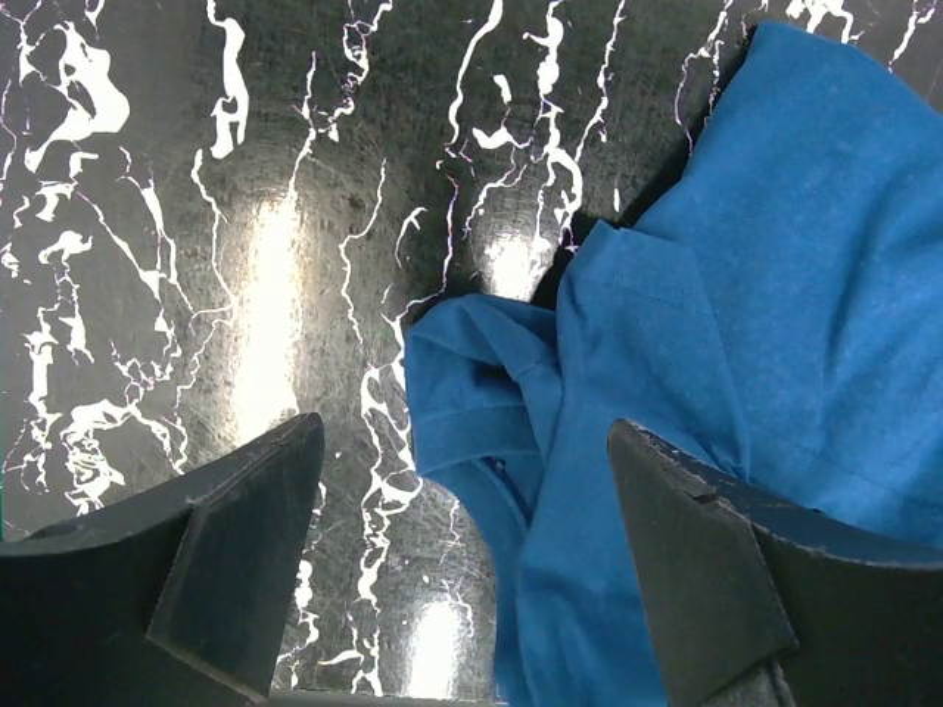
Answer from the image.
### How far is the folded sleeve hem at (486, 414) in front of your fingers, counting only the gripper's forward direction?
~0.066 meters.

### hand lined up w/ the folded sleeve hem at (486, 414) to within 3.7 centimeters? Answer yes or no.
No.

